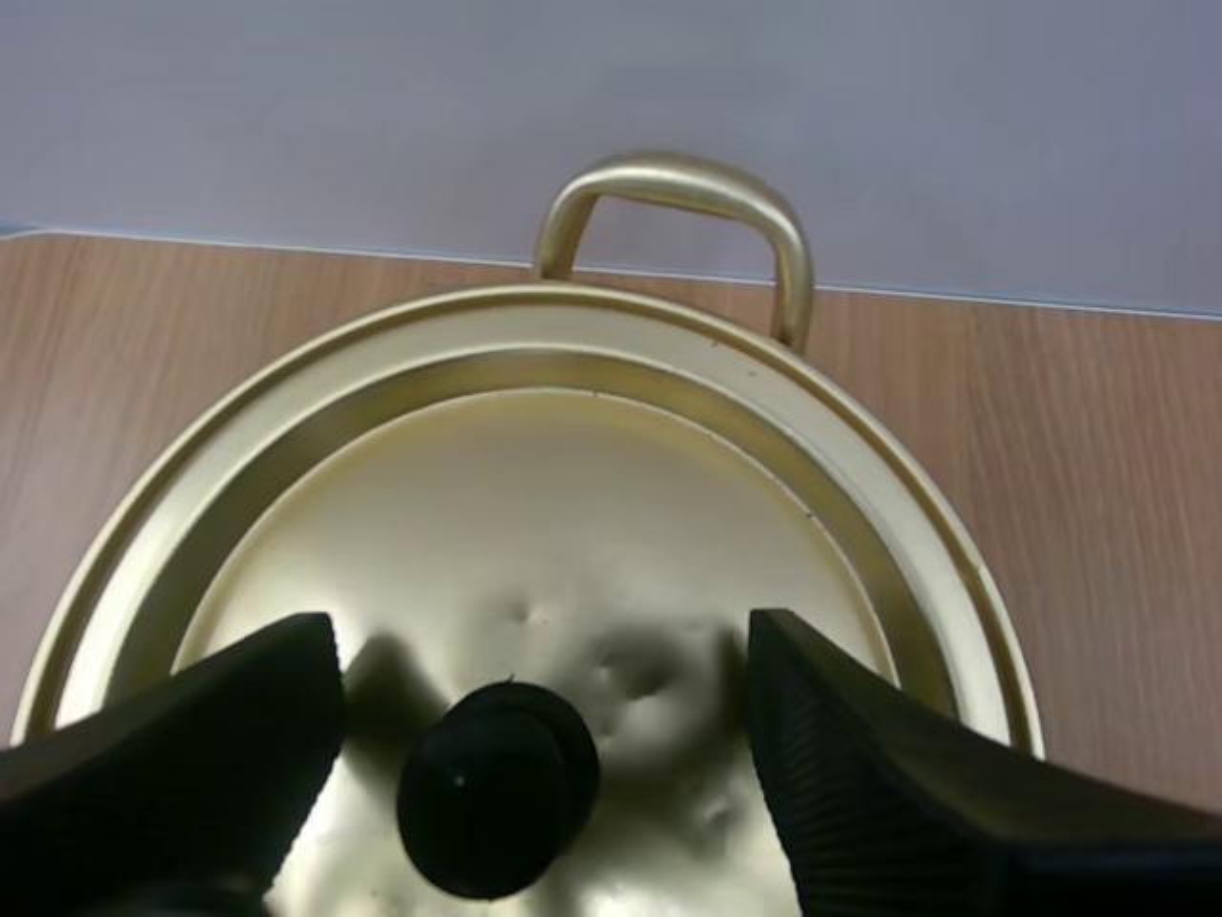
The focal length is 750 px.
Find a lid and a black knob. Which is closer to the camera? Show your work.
Lid: at (575, 497), depth ~ 13.5 cm
Black knob: at (499, 788), depth ~ 9.8 cm
Comparison: 9.8 < 13.5
Answer: black knob
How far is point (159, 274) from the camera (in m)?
0.229
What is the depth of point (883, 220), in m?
0.186
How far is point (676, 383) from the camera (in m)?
0.136
